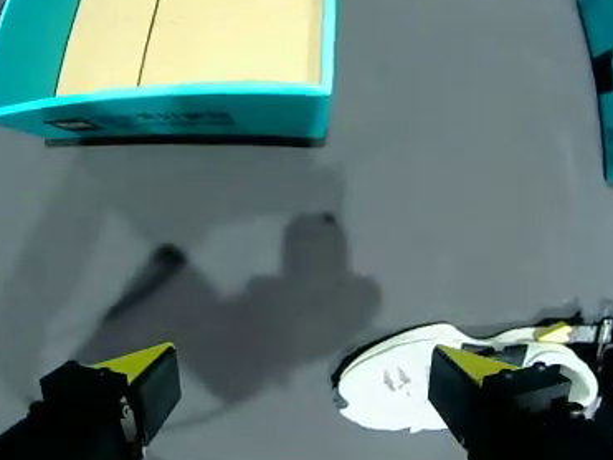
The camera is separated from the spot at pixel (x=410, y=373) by 0.315 meters.
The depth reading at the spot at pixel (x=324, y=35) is 0.217 meters.
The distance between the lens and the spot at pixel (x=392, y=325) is 0.368 meters.
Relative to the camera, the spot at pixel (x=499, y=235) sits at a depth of 0.360 meters.
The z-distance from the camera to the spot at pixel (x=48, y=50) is 0.321 meters.
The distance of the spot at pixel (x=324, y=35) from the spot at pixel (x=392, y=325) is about 0.295 meters.
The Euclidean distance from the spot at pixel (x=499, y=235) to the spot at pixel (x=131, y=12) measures 0.537 meters.
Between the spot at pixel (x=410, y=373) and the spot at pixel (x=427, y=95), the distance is 0.296 meters.
